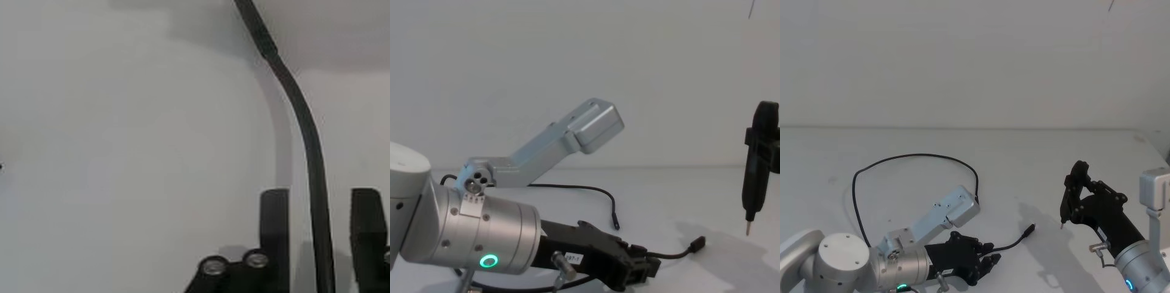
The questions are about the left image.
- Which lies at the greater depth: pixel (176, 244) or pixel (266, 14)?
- I think pixel (266, 14).
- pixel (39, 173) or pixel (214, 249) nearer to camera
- The closer one is pixel (214, 249).
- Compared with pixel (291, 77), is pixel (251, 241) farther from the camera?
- No.
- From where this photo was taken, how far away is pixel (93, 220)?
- Somewhere near 8.0 inches.
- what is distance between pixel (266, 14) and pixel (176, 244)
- Around 4.2 inches, point to point.
